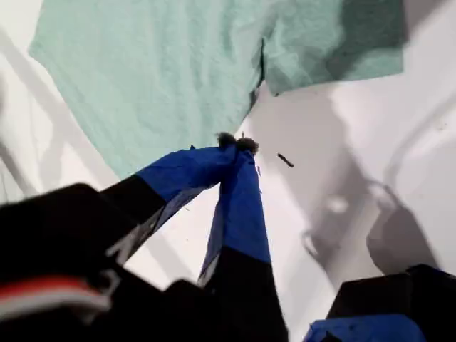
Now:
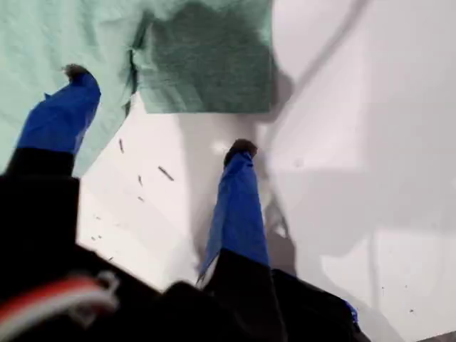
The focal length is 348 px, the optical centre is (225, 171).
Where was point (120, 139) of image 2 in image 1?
[246, 126]
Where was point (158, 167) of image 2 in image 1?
[277, 154]
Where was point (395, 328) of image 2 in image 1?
out of view
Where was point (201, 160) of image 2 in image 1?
[323, 142]
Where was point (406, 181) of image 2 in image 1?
out of view
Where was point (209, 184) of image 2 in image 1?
[329, 168]
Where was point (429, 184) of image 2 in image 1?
out of view
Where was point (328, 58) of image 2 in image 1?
out of view
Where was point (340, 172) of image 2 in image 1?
out of view
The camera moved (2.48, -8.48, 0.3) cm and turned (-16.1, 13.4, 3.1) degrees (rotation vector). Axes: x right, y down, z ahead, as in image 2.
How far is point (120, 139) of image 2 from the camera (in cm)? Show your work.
Same point in image 1: (246, 126)
Lens distortion: small
Without the rotation = (246, 126) rotated by (16.1, -13.4, -3.1) degrees = (156, 19)
Shift in y = 19 - 139 = -120 px
Pixels from centre = 19 - 171 = -152 px
Depth = (focal length * move down - pixels from centre * move ahead) / shift = (348 * (-8.48) - (-152) * 0.3) / (-120) = (-2951.04 - (-45.6)) / (-120) = -2905.44 / (-120) = 24.2 cm
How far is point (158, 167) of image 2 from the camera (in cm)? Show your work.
Same point in image 1: (277, 154)
Lens distortion: small
Without the rotation = (277, 154) rotated by (16.1, -13.4, -3.1) degrees = (191, 51)
Shift in y = 51 - 167 = -116 px
Pixels from centre = 51 - 171 = -120 px
Depth = (focal length * move down - pixels from centre * move ahead) / shift = (348 * (-8.48) - (-120) * 0.3) / (-116) = (-2951.04 - (-36)) / (-116) = -2915.04 / (-116) = 25.1 cm
